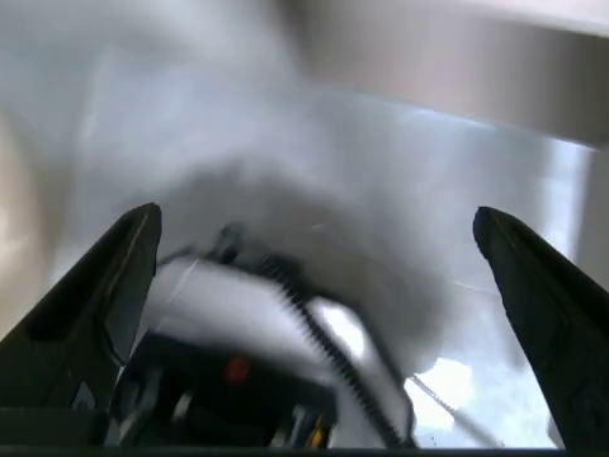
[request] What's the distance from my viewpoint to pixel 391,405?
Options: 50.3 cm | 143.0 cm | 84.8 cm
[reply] 50.3 cm
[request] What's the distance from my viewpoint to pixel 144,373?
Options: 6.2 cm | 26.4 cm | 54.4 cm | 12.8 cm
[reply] 54.4 cm
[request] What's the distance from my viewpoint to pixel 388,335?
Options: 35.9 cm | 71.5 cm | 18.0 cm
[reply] 71.5 cm
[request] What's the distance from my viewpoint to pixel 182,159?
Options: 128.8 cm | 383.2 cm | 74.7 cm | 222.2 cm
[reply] 74.7 cm
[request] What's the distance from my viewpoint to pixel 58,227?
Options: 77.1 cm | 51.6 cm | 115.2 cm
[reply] 77.1 cm
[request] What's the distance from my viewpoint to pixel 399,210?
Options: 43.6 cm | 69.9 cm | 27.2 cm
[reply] 69.9 cm
